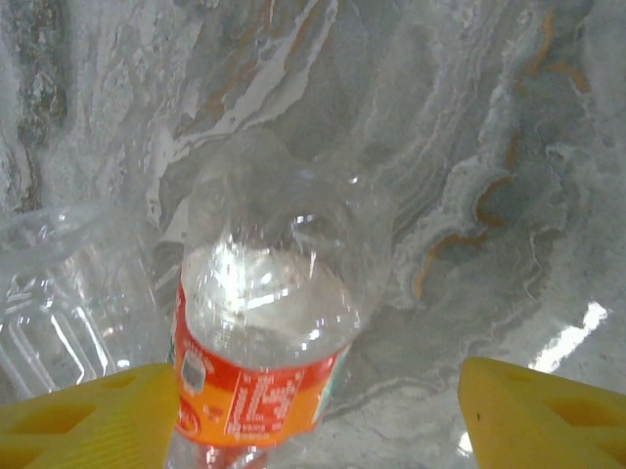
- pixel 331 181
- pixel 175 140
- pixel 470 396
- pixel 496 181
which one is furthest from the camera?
pixel 175 140

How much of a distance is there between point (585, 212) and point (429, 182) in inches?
1.65

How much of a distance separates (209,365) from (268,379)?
15 mm

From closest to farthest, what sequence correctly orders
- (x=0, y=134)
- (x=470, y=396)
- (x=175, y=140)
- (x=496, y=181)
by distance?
(x=470, y=396), (x=496, y=181), (x=175, y=140), (x=0, y=134)

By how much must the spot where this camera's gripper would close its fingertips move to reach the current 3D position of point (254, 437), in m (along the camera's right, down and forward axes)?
(-0.019, 0.025, 0.019)

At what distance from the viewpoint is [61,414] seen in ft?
0.23

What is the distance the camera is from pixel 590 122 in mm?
96

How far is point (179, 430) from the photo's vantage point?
11.5 centimetres

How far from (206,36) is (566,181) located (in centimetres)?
12.5

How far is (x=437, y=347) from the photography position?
0.433 ft

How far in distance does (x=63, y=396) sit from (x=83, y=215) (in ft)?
0.49

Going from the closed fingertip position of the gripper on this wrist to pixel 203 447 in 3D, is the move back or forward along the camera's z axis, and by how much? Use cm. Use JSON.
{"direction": "forward", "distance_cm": 2.4}

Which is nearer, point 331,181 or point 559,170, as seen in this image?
point 559,170

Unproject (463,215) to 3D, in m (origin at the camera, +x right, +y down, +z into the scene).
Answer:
(0.045, -0.006, 0.116)

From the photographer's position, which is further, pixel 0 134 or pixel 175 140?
pixel 0 134

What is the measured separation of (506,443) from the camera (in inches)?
2.85

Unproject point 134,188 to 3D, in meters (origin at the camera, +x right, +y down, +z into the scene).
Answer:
(-0.082, -0.021, 0.174)

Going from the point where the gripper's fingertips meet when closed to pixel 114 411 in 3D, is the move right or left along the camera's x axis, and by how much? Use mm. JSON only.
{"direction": "left", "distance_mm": 37}

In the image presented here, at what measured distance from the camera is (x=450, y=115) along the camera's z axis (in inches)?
4.31

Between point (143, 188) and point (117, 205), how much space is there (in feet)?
0.07

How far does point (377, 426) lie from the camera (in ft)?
0.50

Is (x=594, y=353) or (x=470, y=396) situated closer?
(x=470, y=396)

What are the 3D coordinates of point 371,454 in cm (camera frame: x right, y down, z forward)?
(2.4, 9.2, 15.9)

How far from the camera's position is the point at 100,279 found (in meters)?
0.20

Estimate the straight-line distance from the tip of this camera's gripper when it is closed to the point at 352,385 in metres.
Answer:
0.07

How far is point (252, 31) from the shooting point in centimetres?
12.8

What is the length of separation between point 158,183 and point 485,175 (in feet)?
0.43
